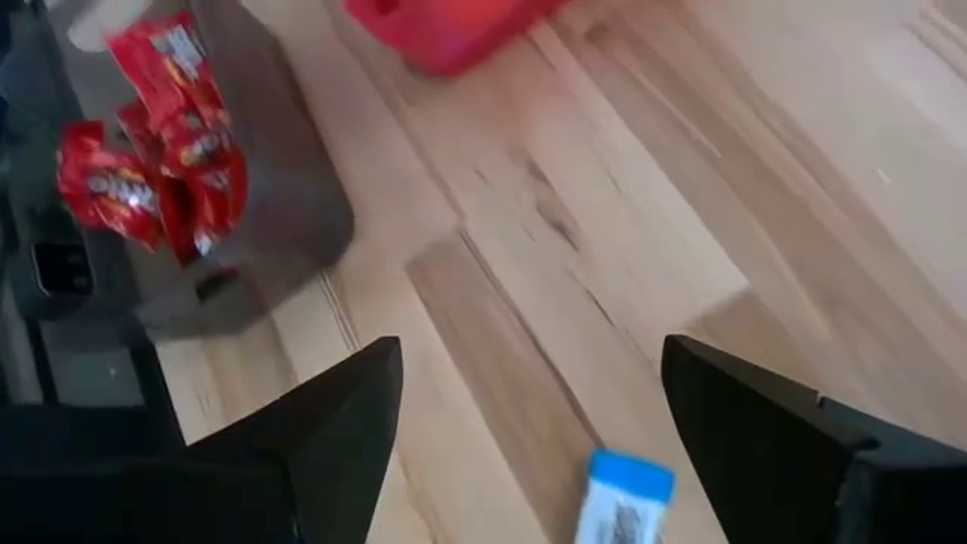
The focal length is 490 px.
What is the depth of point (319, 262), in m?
0.264
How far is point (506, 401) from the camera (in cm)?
23.1
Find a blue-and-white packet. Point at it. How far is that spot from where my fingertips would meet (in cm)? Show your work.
Where the fingertips would meet: at (540, 355), depth ≈ 10.9 cm
Blue-and-white packet: at (632, 484), depth ≈ 20.0 cm
Forward = object depth - fingertip depth = 20.0 - 10.9 = 9.1 cm
Right of the fingertips ≈ 4.7 cm
Down from the fingertips ≈ 6.9 cm
Straight-line distance = √(forward² + right² + down²) = √(9.1² + 4.7² + 6.9²) = 12.3 cm
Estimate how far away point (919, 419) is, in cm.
17.6
